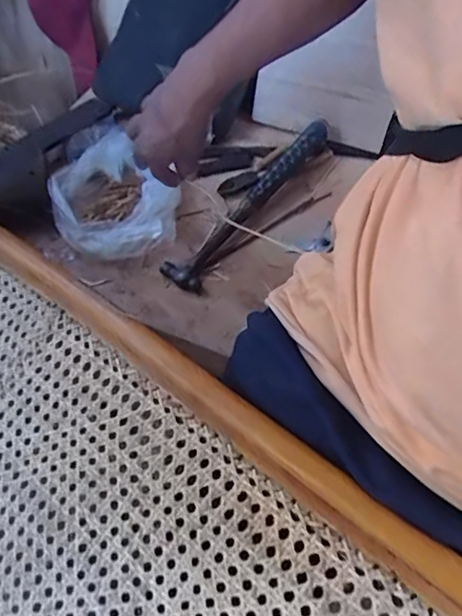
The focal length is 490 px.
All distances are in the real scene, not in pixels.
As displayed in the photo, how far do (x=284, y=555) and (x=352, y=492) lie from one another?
6.5cm

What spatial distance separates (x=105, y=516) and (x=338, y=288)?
25.5 cm

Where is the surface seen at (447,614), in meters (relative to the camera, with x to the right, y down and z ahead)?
(0.135, 0.191, 0.305)

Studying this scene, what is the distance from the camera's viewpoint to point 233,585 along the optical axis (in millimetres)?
342

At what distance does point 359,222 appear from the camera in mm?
345

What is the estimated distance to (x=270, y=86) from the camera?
0.680m

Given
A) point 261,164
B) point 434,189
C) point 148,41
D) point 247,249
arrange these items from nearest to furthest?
point 434,189, point 247,249, point 261,164, point 148,41

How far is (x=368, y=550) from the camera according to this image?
0.332 m

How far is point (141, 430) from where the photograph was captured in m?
0.405

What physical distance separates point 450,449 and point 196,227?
1.391ft

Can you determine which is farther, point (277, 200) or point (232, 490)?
point (277, 200)

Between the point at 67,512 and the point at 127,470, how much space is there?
59 mm

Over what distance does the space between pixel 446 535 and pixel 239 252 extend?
0.376 metres

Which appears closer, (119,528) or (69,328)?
(119,528)

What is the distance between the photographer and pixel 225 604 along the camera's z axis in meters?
0.339

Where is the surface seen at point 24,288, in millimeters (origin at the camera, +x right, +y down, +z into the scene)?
(-208, -19, 494)

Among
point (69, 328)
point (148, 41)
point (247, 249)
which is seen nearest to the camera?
point (69, 328)

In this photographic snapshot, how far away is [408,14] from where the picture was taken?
22.6 cm

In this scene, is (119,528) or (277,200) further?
(277,200)

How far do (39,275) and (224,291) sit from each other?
0.203 m

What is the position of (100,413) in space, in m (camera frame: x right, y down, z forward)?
(-0.112, 0.091, 0.421)

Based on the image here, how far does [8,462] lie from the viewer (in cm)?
42.3

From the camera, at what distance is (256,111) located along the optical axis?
2.354ft
